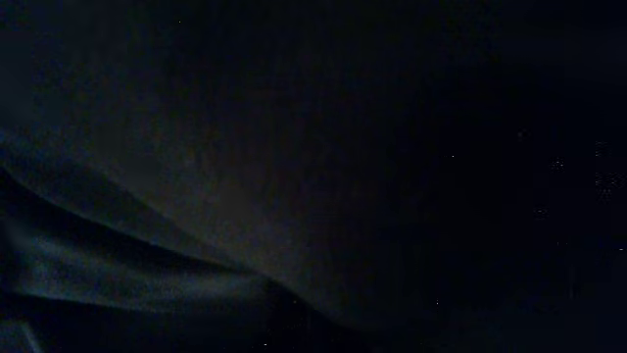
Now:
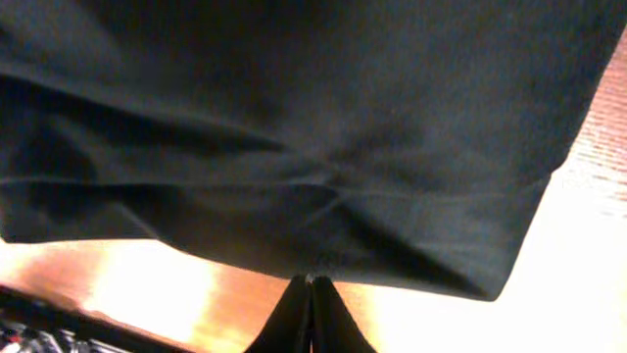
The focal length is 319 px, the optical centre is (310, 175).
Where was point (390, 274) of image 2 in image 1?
out of view
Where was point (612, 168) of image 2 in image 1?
out of view
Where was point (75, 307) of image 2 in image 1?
out of view
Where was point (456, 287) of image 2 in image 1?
out of view
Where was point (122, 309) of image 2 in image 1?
out of view
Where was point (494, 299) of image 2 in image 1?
out of view
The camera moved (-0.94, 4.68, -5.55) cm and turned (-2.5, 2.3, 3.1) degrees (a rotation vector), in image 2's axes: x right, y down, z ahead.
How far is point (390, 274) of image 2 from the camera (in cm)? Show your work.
Match in image 1: out of view, so can't triangulate
Depth ~ 19.7 cm
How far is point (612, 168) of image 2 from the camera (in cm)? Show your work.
Match in image 1: out of view, so can't triangulate
Depth ~ 15.4 cm
